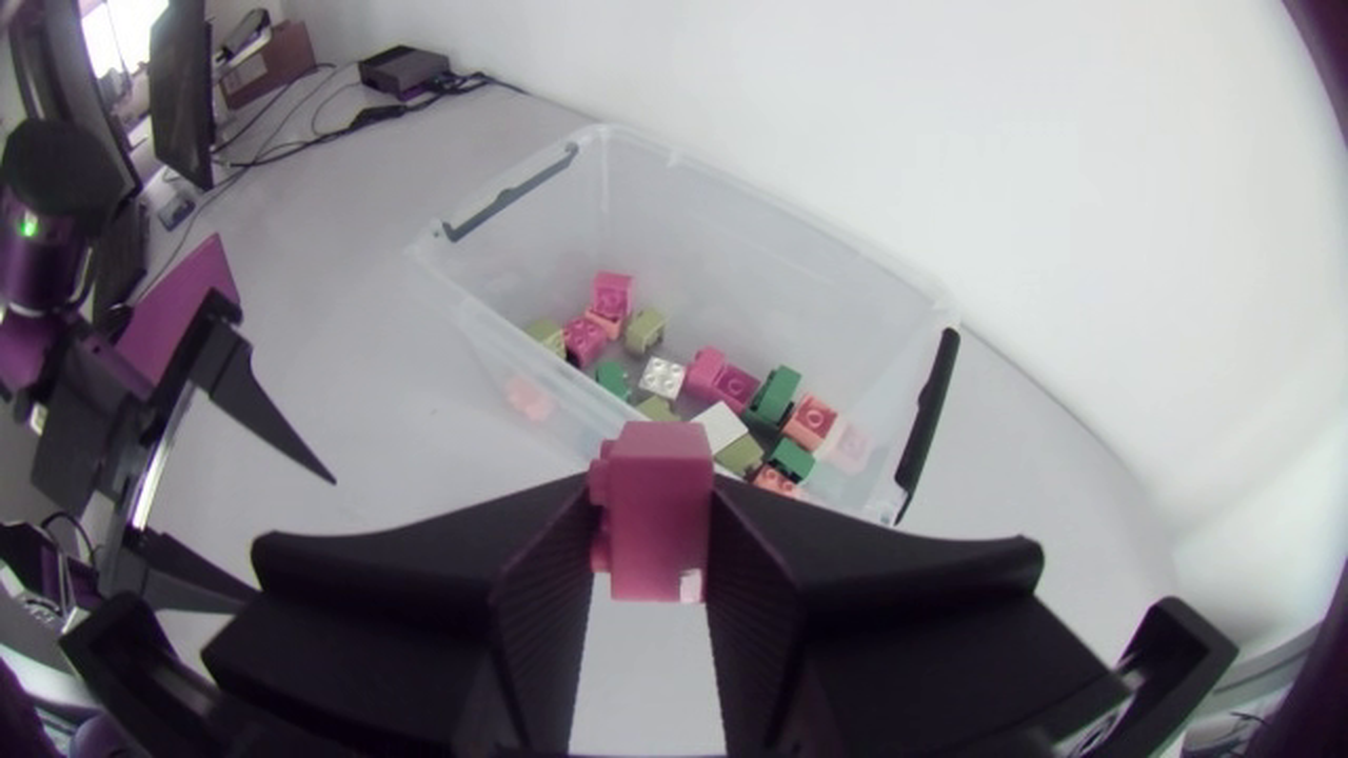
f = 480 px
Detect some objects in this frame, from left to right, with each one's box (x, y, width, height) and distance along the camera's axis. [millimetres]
- clear plastic bin: [409, 126, 547, 394]; 336 mm
- green toy block: [524, 318, 43, 42]; 361 mm
- green toy block: [594, 360, 36, 42]; 366 mm
- green toy block: [623, 307, 43, 49]; 395 mm
- green toy block: [714, 434, 48, 42]; 335 mm
- green toy block: [744, 366, 56, 61]; 348 mm
- green toy block: [767, 438, 48, 46]; 335 mm

